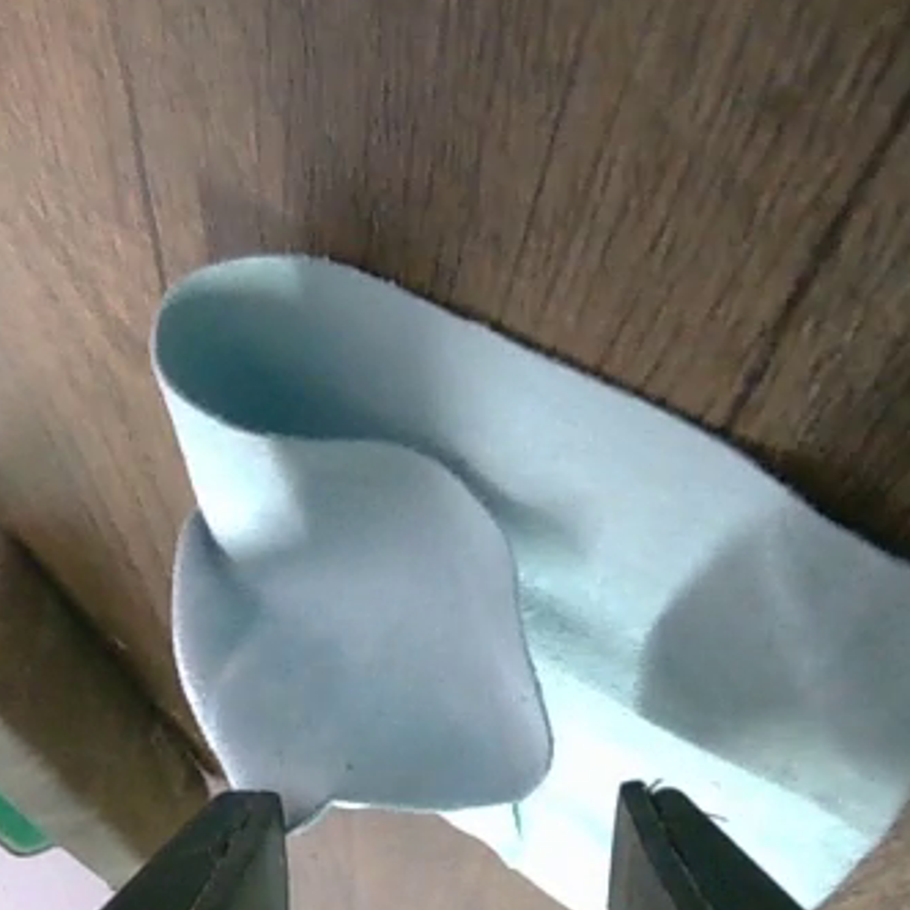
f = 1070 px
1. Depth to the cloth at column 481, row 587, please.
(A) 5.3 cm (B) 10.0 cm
B
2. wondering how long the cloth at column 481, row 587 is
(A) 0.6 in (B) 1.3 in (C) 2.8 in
C
